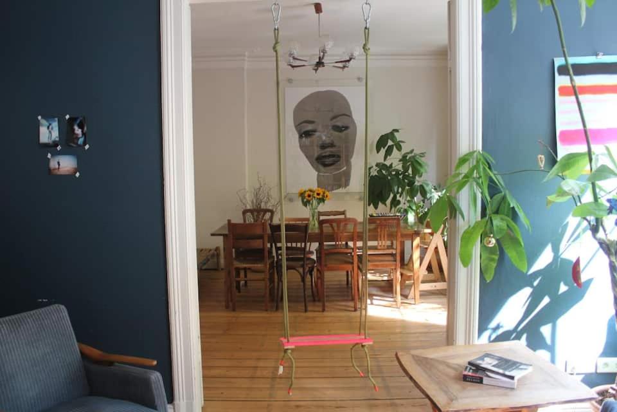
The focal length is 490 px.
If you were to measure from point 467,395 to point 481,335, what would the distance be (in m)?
0.92

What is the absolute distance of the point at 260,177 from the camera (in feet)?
21.8

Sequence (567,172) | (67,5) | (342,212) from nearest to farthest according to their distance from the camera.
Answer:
(567,172) < (67,5) < (342,212)

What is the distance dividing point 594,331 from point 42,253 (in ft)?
10.3

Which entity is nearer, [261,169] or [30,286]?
[30,286]

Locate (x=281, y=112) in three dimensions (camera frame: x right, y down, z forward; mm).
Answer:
(-352, -1233, 6508)

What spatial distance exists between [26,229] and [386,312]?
3.26 metres

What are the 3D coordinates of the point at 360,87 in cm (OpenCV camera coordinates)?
(70, -158, 657)

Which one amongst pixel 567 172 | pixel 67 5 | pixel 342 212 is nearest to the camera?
pixel 567 172

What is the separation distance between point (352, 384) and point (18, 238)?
224cm

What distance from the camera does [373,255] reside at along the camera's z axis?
198 inches

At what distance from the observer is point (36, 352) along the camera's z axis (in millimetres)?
2244

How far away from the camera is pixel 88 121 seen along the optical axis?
274cm

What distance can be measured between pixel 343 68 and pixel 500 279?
3.06 metres

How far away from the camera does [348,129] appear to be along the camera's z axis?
6598 millimetres

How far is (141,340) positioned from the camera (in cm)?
282

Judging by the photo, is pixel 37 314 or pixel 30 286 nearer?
pixel 37 314

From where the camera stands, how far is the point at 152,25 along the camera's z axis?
2689 millimetres

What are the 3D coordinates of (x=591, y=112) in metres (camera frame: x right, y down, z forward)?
(1.50, -0.50, 2.62)

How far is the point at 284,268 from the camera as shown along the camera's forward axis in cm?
309

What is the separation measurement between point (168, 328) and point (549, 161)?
7.56ft

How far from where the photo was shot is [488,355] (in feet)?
7.19

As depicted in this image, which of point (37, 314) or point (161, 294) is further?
point (161, 294)
